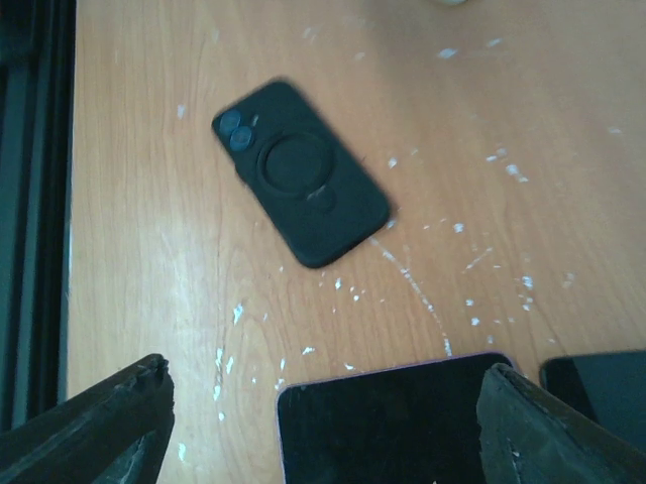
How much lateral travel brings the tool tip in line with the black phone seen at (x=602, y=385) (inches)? Best guess: 6.3 inches right.
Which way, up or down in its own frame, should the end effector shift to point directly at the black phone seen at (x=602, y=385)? You'd move down.
